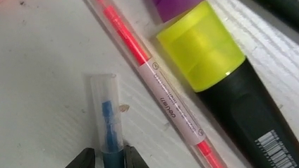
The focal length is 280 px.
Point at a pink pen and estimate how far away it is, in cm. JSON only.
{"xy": [161, 87], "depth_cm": 13.8}
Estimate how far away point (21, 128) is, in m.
0.150
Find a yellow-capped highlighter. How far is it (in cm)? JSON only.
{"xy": [224, 87], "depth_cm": 12.2}
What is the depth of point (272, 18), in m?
0.127
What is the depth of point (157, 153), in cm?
15.1
